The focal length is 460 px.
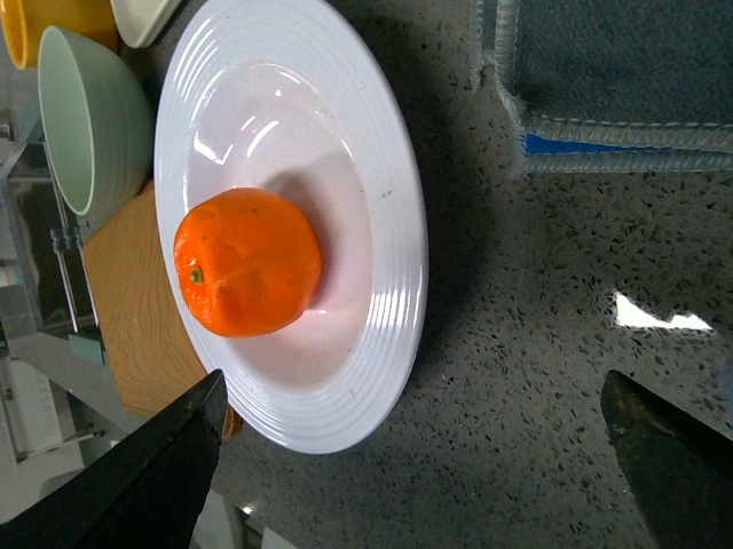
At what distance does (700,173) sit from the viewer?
0.118 metres

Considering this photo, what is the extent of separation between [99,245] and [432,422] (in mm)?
436

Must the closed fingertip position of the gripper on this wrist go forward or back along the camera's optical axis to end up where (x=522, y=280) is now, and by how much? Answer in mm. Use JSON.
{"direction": "forward", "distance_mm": 59}

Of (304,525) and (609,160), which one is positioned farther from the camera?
(304,525)

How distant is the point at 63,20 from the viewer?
34.5cm

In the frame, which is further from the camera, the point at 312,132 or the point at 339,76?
the point at 312,132

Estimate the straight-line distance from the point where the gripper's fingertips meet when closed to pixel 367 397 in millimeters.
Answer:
85

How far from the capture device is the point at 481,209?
166mm

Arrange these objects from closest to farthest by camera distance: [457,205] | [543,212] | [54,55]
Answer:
1. [543,212]
2. [457,205]
3. [54,55]

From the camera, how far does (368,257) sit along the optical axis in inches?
8.03

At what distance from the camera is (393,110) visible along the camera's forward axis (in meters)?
0.147

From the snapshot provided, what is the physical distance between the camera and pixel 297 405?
0.223 metres

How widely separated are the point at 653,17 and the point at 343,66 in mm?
96

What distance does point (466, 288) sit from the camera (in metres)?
0.177

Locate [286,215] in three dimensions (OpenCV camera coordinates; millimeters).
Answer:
(-37, -30, 210)

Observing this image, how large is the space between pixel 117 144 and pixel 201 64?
0.380 ft

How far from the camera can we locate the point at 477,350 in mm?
180

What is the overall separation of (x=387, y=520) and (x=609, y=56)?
22.9cm

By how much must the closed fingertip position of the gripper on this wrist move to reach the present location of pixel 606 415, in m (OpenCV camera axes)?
(0.046, 0.008, 0.001)

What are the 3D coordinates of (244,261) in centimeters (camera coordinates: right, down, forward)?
(-5.2, -0.8, 19.4)

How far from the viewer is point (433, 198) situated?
0.180 metres

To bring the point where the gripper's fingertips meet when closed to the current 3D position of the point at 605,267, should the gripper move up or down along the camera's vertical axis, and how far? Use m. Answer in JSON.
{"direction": "up", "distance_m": 0.026}

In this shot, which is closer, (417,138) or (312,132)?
(417,138)

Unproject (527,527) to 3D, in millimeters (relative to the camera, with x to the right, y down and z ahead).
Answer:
(63, 98, 178)

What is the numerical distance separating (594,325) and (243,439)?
279mm

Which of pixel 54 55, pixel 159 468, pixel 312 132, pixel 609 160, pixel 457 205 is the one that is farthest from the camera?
pixel 54 55
